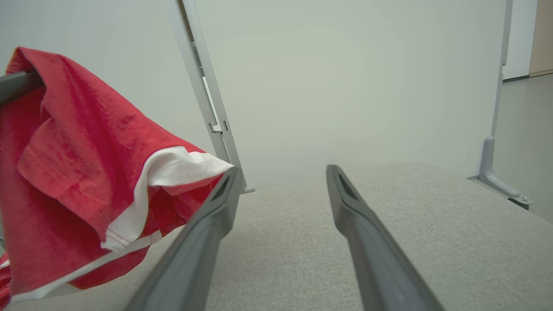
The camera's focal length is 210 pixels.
- depth reading for point x=418, y=234: 29.2 cm.
- estimated depth of point x=493, y=200: 33.4 cm.
- point x=479, y=38 depth from viewpoint: 66.5 cm.
